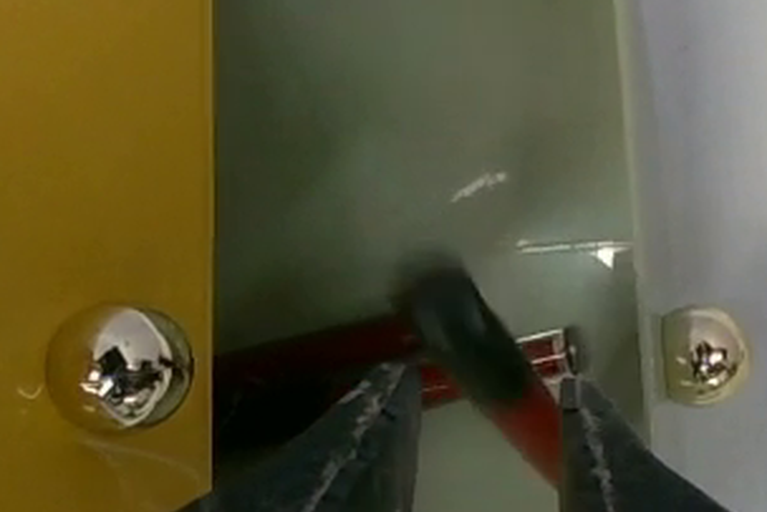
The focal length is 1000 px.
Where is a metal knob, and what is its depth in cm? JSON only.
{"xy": [122, 359], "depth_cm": 16.1}
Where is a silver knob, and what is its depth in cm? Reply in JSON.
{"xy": [705, 341], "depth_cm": 21.5}
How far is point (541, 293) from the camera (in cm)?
28.7
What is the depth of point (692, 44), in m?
0.285
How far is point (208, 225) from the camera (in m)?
0.207
